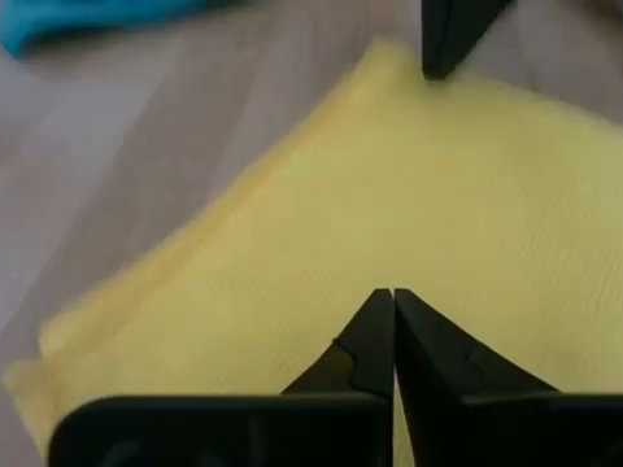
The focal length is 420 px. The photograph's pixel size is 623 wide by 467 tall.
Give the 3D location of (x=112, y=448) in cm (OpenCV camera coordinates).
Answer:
(-1.7, 1.9, 3.8)

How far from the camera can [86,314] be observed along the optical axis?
0.146 m

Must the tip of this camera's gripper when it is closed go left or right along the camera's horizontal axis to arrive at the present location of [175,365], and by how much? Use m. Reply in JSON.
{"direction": "left", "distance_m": 0.062}

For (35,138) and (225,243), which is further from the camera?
(35,138)

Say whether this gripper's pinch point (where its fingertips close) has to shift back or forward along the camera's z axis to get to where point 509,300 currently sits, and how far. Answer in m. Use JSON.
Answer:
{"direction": "forward", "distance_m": 0.025}

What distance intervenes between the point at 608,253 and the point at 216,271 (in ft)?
0.458

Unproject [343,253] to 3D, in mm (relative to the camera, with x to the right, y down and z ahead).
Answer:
(12, 7, 150)

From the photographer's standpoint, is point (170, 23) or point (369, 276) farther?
point (170, 23)

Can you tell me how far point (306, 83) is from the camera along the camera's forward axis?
0.223 meters

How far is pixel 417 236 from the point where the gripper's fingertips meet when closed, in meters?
0.051

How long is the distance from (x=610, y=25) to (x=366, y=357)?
0.294 metres

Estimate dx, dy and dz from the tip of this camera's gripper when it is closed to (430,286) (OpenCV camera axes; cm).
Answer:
(1.9, -0.2, 3.2)

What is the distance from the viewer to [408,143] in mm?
183

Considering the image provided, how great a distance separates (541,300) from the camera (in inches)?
5.18

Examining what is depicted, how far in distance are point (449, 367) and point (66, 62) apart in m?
0.271

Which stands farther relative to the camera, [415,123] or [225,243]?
[415,123]

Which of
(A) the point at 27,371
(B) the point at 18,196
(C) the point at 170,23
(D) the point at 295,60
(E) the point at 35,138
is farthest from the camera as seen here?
(C) the point at 170,23

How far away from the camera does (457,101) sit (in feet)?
0.654

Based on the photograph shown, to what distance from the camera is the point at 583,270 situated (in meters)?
0.137

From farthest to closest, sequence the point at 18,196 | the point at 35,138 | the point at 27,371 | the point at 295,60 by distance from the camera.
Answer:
the point at 295,60 > the point at 35,138 > the point at 18,196 > the point at 27,371

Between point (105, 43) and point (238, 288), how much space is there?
0.654ft

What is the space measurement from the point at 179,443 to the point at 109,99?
0.227 metres

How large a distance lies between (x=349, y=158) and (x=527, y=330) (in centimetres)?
9.7

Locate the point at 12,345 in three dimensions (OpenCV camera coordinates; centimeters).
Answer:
(-9.7, 3.7, 14.6)

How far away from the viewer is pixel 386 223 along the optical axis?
15.7 centimetres

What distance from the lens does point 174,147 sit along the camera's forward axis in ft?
0.656

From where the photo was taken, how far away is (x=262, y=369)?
0.128m
